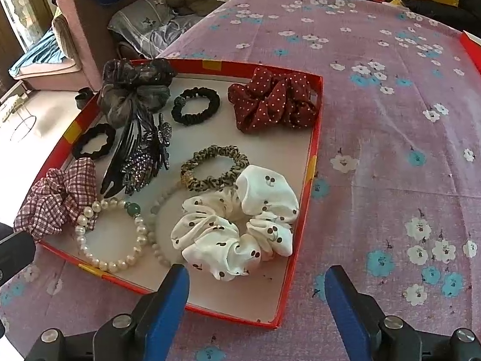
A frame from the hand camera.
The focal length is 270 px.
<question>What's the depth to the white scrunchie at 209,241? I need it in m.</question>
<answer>About 0.166 m</answer>
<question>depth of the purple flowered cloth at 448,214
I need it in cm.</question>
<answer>About 21.2 cm</answer>
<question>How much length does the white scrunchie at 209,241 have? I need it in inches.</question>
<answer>About 3.5 in</answer>
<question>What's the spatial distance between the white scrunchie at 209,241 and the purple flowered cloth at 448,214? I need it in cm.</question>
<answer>About 22.6 cm</answer>
